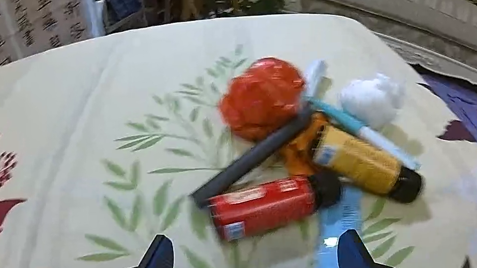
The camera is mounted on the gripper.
<question>From the viewpoint of someone facing the lens, which side is the red wrapper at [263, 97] on when compared to the black cap at [406, 189], right or left?</question>
<answer>right</answer>
<question>Exchanging the red wrapper with the black cap at [406, 189], does the black cap at [406, 189] travel toward the image's left or right side?</question>
<answer>left</answer>
